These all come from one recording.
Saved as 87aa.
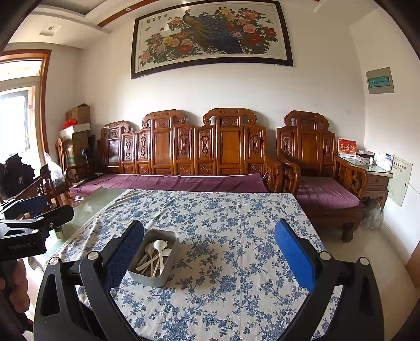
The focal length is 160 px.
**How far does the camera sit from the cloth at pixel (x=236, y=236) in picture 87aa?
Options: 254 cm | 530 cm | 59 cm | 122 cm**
59 cm

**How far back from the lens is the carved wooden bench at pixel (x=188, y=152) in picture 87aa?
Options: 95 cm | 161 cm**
161 cm

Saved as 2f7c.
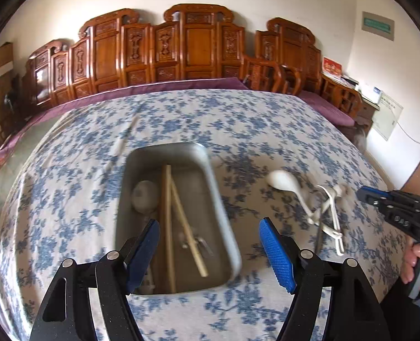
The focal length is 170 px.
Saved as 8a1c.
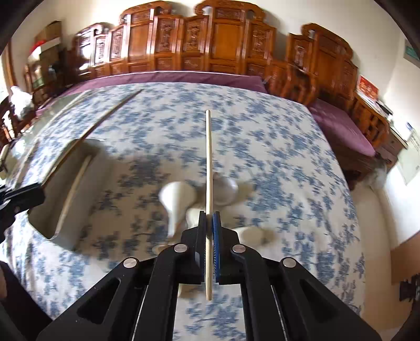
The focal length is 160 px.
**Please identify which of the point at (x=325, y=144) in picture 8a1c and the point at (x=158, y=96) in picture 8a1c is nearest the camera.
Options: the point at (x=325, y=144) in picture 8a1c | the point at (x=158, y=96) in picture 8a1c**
the point at (x=325, y=144) in picture 8a1c

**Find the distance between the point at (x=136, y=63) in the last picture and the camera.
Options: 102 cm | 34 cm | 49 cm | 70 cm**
102 cm

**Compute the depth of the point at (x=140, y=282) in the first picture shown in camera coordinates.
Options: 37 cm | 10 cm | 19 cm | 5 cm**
37 cm

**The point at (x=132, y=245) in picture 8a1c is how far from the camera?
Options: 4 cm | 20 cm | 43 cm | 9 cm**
20 cm

